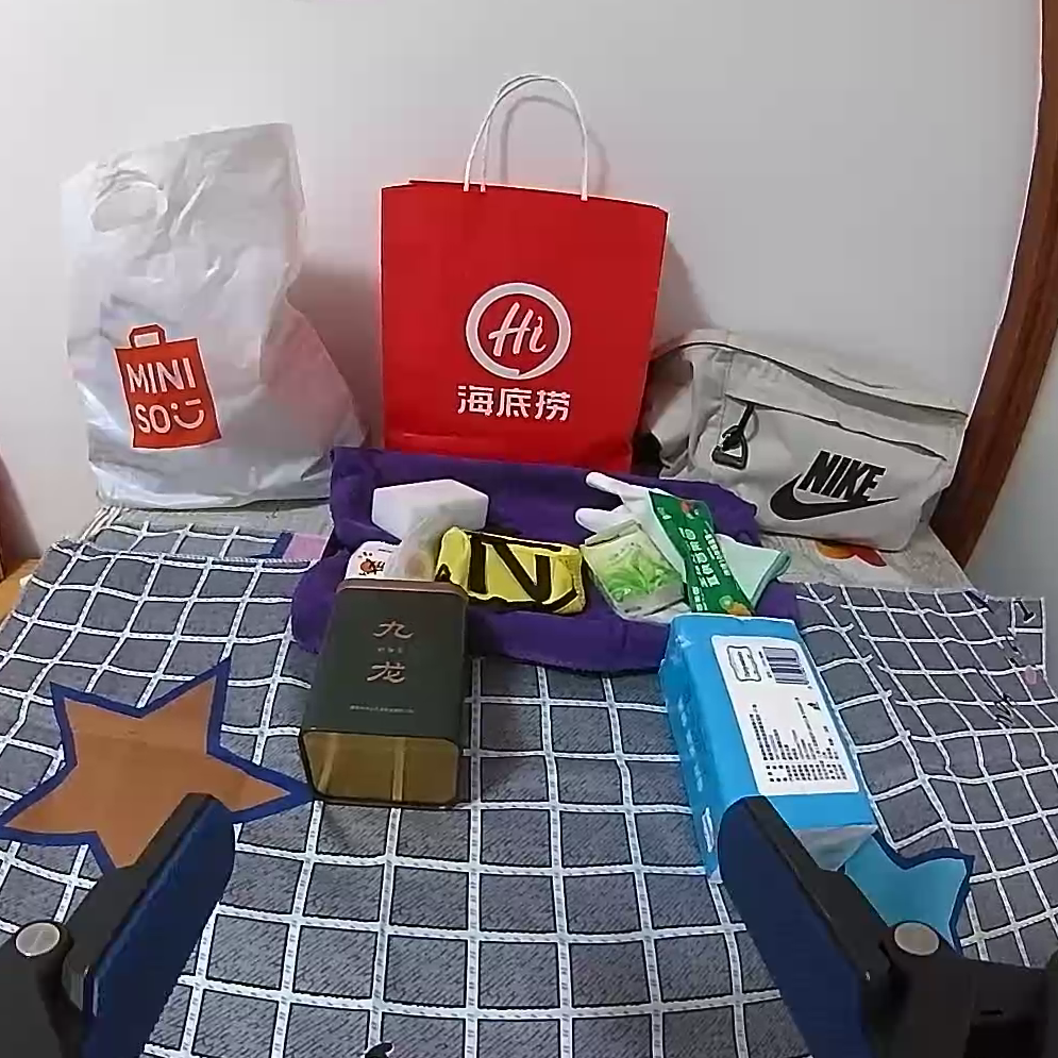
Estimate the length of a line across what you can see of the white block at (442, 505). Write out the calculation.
Real size ≈ 9.3 cm
Edges: (371, 514), (487, 501)
Size in pixels = √((487 − 371)² + (514 − 501)²) = 117 px
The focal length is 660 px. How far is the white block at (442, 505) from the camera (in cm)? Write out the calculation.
Distance = focal length × real size / size in pixels = 660 × 9.3 / 117 = 52.5 cm
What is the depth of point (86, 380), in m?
0.465
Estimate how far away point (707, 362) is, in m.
0.528
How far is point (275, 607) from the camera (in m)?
0.453
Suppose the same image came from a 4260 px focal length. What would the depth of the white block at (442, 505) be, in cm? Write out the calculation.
Distance = focal length × real size / size in pixels = 4260 × 9.3 / 117 = 338.6 cm
